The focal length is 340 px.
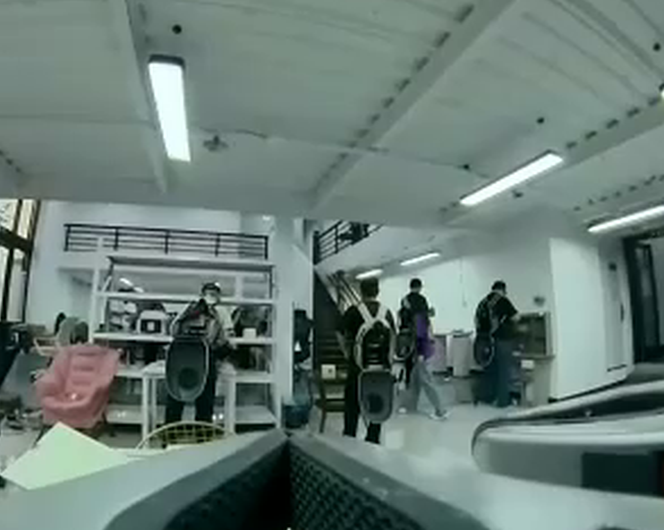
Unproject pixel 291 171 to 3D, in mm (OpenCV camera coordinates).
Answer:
(-417, -997, 3514)

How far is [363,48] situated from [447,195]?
273.7 centimetres

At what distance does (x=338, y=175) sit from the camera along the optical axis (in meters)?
3.456

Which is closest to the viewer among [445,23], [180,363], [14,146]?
[445,23]

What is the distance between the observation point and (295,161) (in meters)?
3.338

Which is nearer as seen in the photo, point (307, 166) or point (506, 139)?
point (506, 139)

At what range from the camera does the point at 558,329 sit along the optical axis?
4.256 metres

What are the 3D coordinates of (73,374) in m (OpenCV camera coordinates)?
(-2.281, 0.985, 2.442)

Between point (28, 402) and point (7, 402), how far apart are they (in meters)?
0.292

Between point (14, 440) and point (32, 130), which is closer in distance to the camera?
point (14, 440)

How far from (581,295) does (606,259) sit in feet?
3.702

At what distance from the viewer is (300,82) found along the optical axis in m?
2.173

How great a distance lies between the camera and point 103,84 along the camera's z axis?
6.250ft

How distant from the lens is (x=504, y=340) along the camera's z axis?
4.389m

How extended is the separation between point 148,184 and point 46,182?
1222 mm

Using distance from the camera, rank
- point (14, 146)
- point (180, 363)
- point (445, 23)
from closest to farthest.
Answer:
point (445, 23), point (180, 363), point (14, 146)

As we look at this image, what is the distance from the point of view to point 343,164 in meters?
3.326

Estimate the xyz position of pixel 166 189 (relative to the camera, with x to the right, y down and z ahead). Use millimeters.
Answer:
(-1791, -848, 3415)

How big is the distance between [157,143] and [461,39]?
2.324 metres

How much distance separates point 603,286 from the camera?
4.861 metres

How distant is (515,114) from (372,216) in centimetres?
222.6

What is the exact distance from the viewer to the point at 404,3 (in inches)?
61.37

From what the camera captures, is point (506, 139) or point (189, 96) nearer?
point (189, 96)
